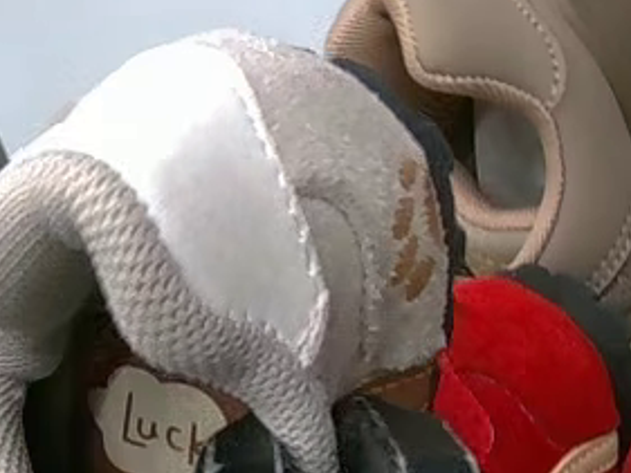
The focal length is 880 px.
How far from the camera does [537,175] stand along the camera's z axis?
24.9 centimetres

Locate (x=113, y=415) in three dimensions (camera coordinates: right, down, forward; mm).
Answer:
(-24, 21, 99)

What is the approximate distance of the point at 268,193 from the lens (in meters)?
0.085

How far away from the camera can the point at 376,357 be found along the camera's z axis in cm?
9.6

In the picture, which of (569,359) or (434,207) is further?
(569,359)

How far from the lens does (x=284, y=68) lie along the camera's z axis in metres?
0.097

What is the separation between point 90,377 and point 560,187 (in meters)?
0.151

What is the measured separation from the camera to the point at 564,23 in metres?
0.212

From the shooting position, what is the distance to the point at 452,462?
3.16 inches

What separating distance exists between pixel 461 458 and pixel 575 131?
153 mm

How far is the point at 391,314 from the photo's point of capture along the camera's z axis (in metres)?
0.097

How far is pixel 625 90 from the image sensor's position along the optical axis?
0.219m

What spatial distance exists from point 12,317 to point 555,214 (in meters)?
0.163

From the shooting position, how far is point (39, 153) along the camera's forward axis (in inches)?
3.34

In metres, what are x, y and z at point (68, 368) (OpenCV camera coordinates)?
(-0.029, 0.016, 0.100)

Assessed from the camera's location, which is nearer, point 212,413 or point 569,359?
point 212,413

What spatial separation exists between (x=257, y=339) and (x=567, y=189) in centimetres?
15.8

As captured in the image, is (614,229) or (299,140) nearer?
(299,140)

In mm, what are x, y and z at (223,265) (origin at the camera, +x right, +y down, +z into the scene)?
(-9, 3, 80)

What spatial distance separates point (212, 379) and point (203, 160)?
0.068ft
